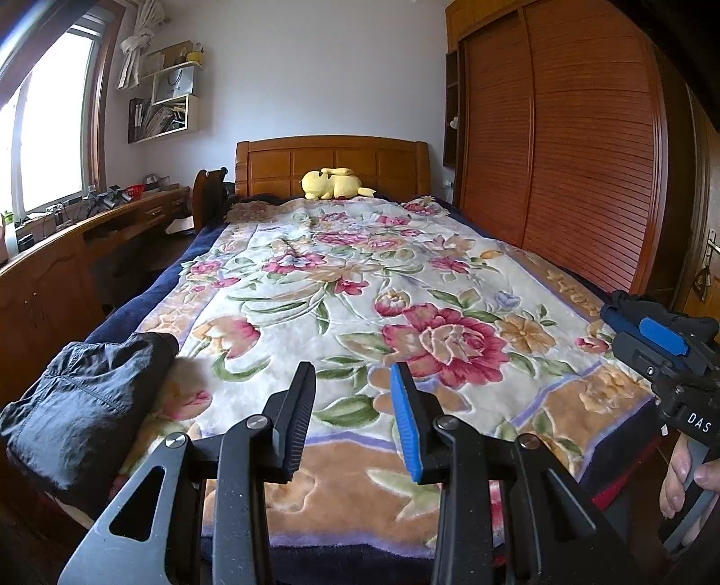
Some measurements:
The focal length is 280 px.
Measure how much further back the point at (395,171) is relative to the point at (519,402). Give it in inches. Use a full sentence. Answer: Behind the point at (519,402), at a greater camera distance, sits the point at (395,171), by 59.0 inches.
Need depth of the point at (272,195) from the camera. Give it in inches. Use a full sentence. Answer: The point at (272,195) sits 64.9 inches from the camera.
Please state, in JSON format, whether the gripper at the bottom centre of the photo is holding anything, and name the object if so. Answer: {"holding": false, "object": null}
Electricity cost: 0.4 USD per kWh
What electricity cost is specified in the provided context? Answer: The specified electricity cost is 0.4 USD per kWh.
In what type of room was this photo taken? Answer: A bedroom.
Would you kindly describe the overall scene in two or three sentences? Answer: The photo shows a bedroom with a large bed covered by a floral blanket, with a yellow plush toy near the wooden headboard and a dark folded fabric item at the left corner. A wooden desk and a bright window are on the left, while a large reddish-brown wardrobe stands on the right. Black gripper jaws are visible in the foreground, and part of another device is held by a hand at the right edge.
